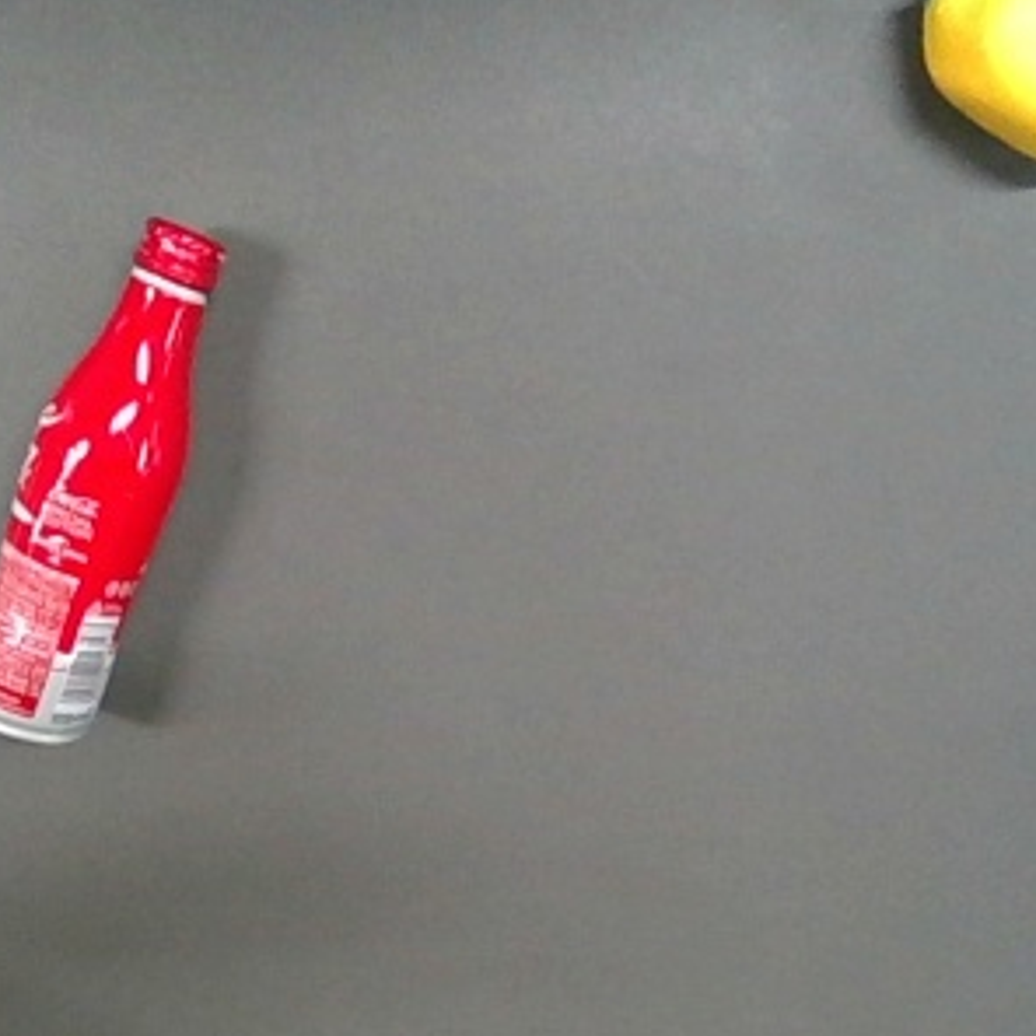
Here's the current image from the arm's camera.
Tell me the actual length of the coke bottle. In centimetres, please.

18.6

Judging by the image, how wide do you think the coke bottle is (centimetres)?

4.9

